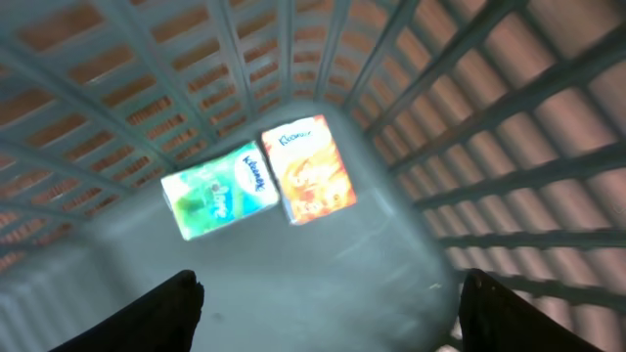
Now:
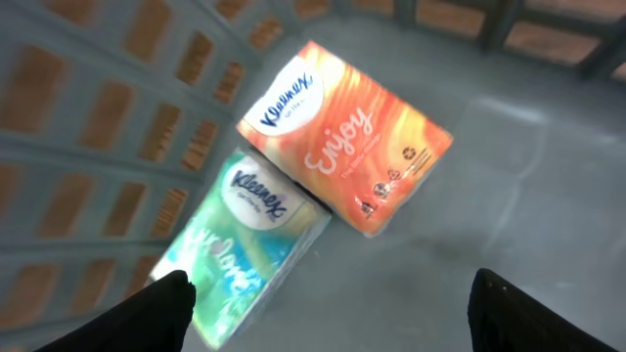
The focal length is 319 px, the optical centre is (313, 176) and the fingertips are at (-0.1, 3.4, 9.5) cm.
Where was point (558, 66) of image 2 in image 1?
[407, 198]
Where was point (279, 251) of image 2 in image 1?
[250, 208]
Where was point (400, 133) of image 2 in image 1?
[337, 186]
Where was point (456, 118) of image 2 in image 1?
[361, 192]
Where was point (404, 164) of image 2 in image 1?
[331, 201]
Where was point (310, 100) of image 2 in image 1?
[307, 145]
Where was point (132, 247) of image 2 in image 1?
[151, 151]
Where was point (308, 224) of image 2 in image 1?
[270, 202]
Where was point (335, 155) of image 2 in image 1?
[304, 178]
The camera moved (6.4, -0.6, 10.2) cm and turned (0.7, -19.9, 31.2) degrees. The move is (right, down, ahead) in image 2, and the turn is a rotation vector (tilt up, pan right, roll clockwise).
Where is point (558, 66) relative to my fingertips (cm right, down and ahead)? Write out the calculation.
Same point in image 1: (407, 198)
Lens distortion: too large to triangulate
Estimated depth ≈ 11.1 cm
Right of the camera ≈ 8.7 cm
Down from the camera ≈ -3.9 cm
From the fingertips = (right, down, depth) − fingertips = (8.7, -3.9, 11.1) − (-0.1, 3.4, 9.5) = (8.8, -7.3, 1.6) cm
Is that point where the fingertips would close? no
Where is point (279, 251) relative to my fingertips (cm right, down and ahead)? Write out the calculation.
Same point in image 1: (250, 208)
Lens distortion: small
Corrected for the turn = (250, 208) rotated by (-0.7, 19.9, -31.2) degrees = (384, 210)
Parallax in x = 384 − 279 = 105 px
Pixels from centre = 384 − 313 = 71 px
Depth = (focal length × move right − pixels from centre × move ahead) ÷ parallax = (319 × 6.4 − 71 × 10.2) ÷ 105 = (2041.6 − 724.2) ÷ 105 = 1317.4 ÷ 105 = 12.5 cm
Right of the camera = (x − centre x) × depth ÷ focal length = (279 − 313) × 12.5 ÷ 319 = -1.3 cm
Down from the camera = (y − centre y) × depth ÷ focal length = (251 − 176) × 12.5 ÷ 319 = 2.9 cm
From the fingertips = (right, down, depth) − fingertips = (-1.3, 2.9, 12.5) − (-0.1, 3.4, 9.5) = (-1.2, -0.5, 3.0) cm
Is that point where the fingertips would close? no
